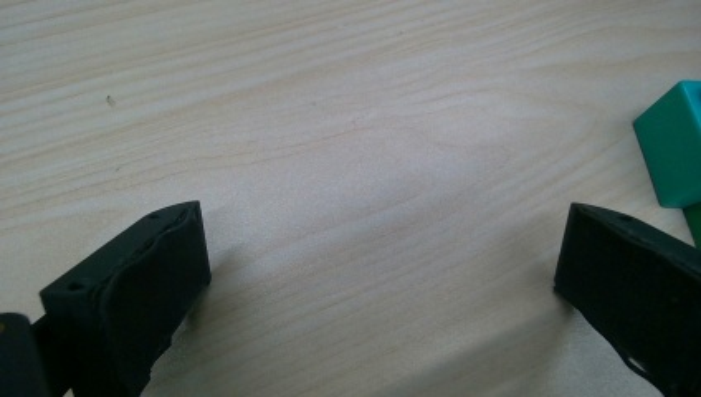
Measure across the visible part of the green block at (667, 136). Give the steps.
Actual size ≈ 3.3 cm
Opposite edges: (667, 93), (667, 205)
Size in pixels = 205 − 93 = 112 px
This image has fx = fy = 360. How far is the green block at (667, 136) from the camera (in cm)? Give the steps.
Depth = focal length × actual size ÷ size in pixels = 360 × 3.3 ÷ 112 = 10.6 cm
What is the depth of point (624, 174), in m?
0.110
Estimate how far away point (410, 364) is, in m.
0.087
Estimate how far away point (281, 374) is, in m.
0.086
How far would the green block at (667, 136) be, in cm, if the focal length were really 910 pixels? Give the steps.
Depth = focal length × actual size ÷ size in pixels = 910 × 3.3 ÷ 112 = 26.8 cm
